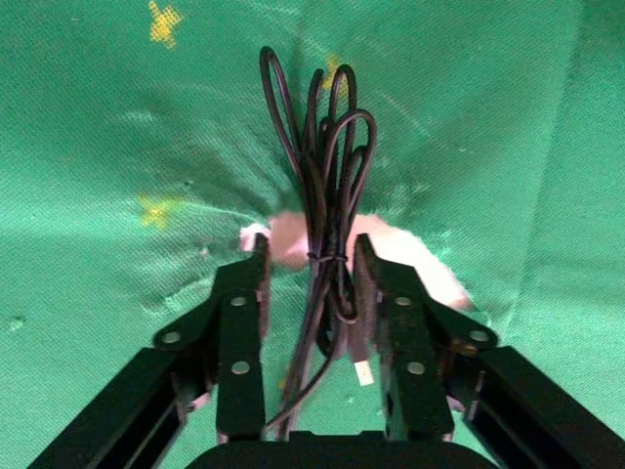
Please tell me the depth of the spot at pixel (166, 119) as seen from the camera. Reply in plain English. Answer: 15.7 centimetres, roughly.
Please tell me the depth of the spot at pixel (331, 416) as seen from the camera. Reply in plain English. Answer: 19.0 centimetres, roughly.
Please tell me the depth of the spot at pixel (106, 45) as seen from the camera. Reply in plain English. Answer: 14.9 centimetres, roughly.
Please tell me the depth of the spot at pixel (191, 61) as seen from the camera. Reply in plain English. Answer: 15.5 centimetres, roughly.
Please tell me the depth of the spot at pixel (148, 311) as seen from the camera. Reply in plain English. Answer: 16.8 centimetres, roughly.
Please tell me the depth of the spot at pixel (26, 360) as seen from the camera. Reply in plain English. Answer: 16.2 centimetres, roughly.
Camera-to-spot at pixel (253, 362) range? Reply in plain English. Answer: 8.6 centimetres or so.
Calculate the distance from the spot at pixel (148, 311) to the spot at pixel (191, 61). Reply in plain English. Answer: Around 9.8 centimetres, point to point.
